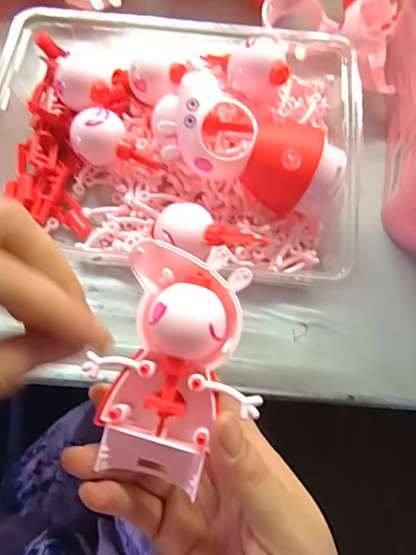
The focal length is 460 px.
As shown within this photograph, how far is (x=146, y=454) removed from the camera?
21.3 cm

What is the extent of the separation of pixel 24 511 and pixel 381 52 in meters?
0.50

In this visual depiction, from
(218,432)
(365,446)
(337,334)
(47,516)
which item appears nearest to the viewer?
(218,432)

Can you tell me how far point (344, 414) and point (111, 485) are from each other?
0.74m

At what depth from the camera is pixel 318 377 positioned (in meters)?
0.27

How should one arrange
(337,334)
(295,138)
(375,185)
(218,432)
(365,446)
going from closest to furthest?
(218,432) < (295,138) < (337,334) < (375,185) < (365,446)

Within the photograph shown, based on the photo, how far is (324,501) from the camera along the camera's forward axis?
0.85 meters

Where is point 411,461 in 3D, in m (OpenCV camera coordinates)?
(0.329, 0.298, 0.762)

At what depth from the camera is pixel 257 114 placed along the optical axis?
277 mm

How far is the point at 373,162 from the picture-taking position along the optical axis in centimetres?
31.4

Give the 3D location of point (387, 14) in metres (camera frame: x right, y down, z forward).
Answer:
(0.132, -0.194, 0.333)

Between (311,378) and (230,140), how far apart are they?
6.02 inches

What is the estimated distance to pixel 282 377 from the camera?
26.4 cm

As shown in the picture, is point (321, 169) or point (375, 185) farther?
point (375, 185)

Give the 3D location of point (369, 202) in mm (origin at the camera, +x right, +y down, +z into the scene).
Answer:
(107, -50, 303)

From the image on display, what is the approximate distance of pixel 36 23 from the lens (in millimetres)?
290

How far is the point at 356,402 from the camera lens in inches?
10.39

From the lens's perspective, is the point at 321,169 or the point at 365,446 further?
the point at 365,446

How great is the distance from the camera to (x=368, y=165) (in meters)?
0.32

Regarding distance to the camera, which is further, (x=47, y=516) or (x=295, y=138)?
(x=47, y=516)

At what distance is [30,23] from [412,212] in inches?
10.48

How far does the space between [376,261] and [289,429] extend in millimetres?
701

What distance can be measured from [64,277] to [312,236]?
167 mm
